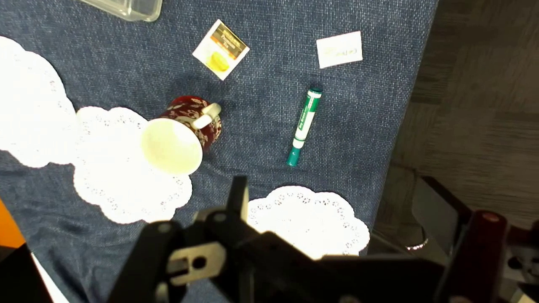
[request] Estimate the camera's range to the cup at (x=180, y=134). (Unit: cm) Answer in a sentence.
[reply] Seen from the camera, the cup at (x=180, y=134) lies at a depth of 41.8 cm.
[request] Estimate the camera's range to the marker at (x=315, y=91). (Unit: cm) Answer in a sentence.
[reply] Seen from the camera, the marker at (x=315, y=91) lies at a depth of 43.8 cm.
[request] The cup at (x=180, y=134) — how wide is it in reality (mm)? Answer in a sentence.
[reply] The width across the cup at (x=180, y=134) works out to 77 mm.
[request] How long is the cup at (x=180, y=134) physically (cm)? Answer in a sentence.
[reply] Physically, the cup at (x=180, y=134) is about 12.3 cm in length.
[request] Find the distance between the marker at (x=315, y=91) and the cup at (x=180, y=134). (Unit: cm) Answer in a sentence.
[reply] The 3D distance between the marker at (x=315, y=91) and the cup at (x=180, y=134) comes to 19.6 cm.
